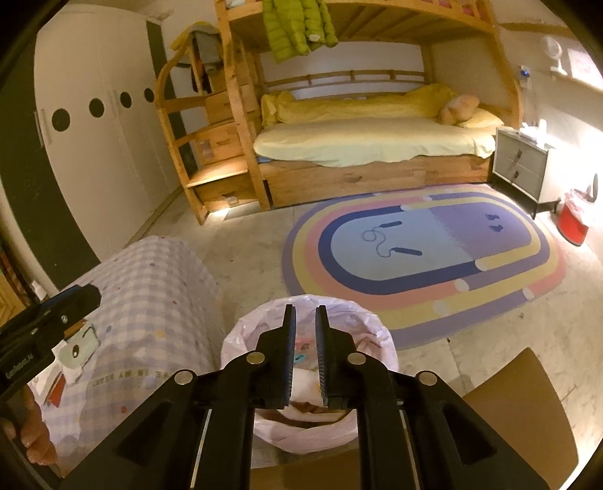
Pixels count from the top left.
(1) How far into the scene is the spot at pixel [309, 339], counting from the camera?
(A) 248 millimeters (B) 127 millimeters (C) 485 millimeters
Solution: (C) 485 millimeters
(2) Is the spot at pixel [449, 231] in front of the spot at pixel [339, 137], as seen from the camera?
(A) Yes (B) No
Solution: (A) Yes
(3) which is nearer, the spot at pixel [150, 252] or the spot at pixel [424, 133]
(A) the spot at pixel [424, 133] (B) the spot at pixel [150, 252]
Solution: (B) the spot at pixel [150, 252]
(4) 200 millimeters: is the spot at pixel [346, 355] farther than that from the camera?
(A) No (B) Yes
Solution: (A) No
(5) From the spot at pixel [346, 355], how far is the spot at pixel [339, 137]?
(A) 1732 millimeters (B) 3454 millimeters (C) 1227 millimeters (D) 2446 millimeters
Solution: (C) 1227 millimeters
(6) Estimate the distance from the camera to the spot at pixel [276, 192].
(A) 1270 millimeters (B) 2678 millimeters (C) 602 millimeters
Solution: (A) 1270 millimeters
